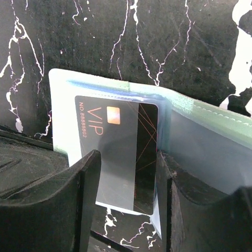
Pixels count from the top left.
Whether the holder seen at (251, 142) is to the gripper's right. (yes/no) Yes.
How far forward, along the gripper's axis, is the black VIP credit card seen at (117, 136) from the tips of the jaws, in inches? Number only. 0.3
